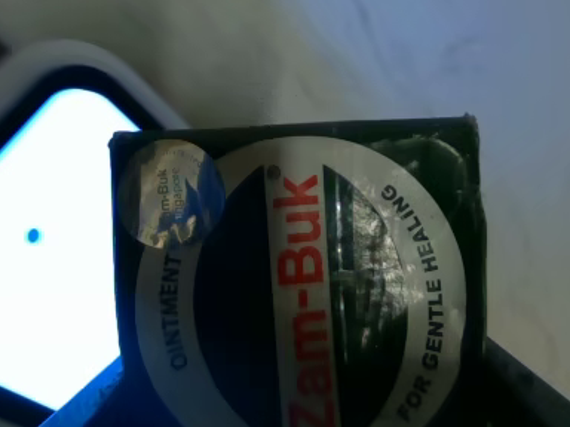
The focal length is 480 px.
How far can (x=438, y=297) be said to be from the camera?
7.6cm

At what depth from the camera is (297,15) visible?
185mm

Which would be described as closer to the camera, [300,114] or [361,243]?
[361,243]

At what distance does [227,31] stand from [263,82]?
0.077 feet

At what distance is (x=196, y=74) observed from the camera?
19.1cm

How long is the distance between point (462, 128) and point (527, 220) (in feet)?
0.577

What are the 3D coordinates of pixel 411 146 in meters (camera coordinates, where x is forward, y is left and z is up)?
(0.077, -0.020, 0.011)

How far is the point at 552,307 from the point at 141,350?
25.3cm

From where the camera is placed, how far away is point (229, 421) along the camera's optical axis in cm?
7.4

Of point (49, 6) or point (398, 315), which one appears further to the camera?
point (49, 6)

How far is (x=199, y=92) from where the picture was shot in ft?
0.638

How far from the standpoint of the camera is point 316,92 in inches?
7.71

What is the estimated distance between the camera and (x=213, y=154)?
0.250ft

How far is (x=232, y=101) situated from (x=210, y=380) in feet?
0.465

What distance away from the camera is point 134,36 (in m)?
0.185

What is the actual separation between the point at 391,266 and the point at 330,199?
0.014m

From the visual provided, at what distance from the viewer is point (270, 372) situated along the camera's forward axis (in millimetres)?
75

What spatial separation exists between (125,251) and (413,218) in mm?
46

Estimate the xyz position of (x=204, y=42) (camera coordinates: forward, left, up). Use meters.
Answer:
(0.187, 0.031, 0.067)

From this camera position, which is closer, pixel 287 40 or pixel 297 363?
pixel 297 363

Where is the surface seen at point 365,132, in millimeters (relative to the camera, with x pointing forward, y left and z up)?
(77, -13, 13)
